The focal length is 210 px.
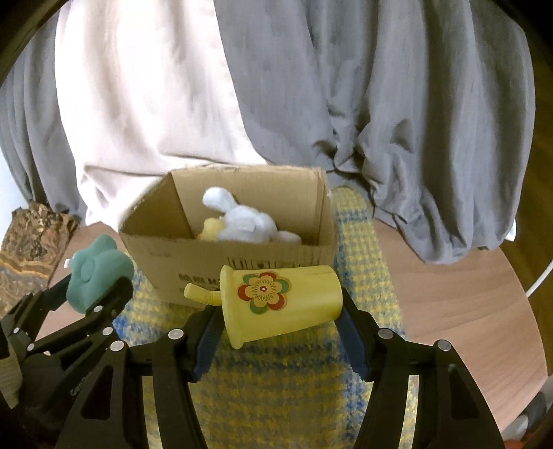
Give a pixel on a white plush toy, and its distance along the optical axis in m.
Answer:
(242, 221), 0.267 m

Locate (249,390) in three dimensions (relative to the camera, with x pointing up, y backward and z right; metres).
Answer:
(-0.184, -0.207, -0.037)

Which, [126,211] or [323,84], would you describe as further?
[126,211]

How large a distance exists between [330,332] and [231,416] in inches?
6.70

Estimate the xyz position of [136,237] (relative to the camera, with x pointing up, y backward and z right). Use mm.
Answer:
(0, -183, -147)

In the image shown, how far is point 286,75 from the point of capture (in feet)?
0.922

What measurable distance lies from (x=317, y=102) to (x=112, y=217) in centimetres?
48.9

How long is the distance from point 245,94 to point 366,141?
251mm

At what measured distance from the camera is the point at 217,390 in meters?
0.204

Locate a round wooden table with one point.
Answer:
(467,304)

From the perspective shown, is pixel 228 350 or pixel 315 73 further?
pixel 315 73

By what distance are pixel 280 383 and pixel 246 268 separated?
15.2 cm

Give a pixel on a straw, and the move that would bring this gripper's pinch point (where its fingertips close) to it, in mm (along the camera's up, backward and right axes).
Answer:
(202, 295), offset (10, 39, -37)

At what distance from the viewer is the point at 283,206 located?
12.55 inches

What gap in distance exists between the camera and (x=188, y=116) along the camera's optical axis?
33.3 centimetres

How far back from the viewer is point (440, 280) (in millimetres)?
312

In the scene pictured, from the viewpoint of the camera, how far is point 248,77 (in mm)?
316

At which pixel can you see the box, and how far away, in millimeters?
(242,256), 182 millimeters

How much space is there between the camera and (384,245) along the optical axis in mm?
382

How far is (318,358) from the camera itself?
0.236 metres

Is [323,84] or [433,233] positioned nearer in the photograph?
[323,84]
